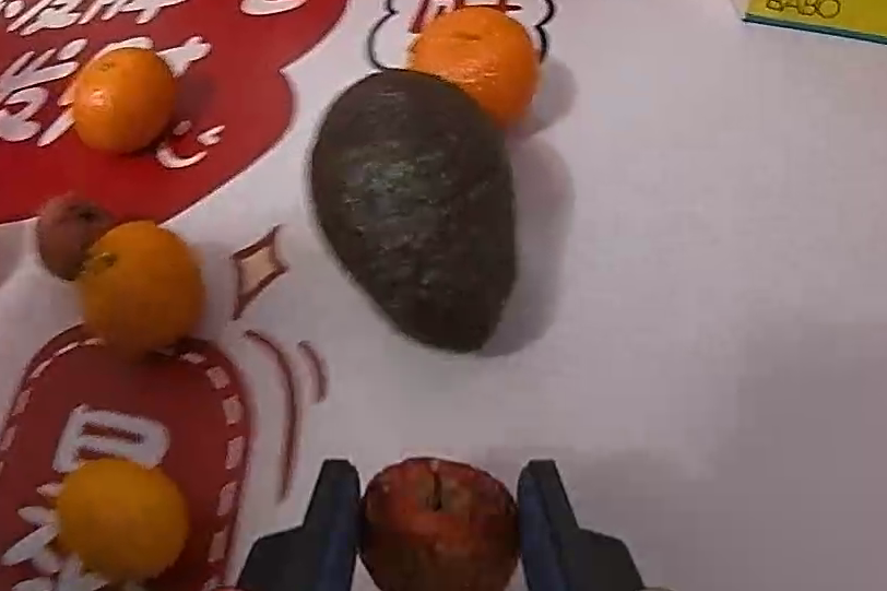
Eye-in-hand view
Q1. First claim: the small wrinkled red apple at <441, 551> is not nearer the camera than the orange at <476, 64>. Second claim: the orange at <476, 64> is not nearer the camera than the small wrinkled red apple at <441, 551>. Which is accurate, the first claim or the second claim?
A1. the second claim

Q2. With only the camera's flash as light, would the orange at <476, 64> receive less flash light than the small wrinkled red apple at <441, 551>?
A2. yes

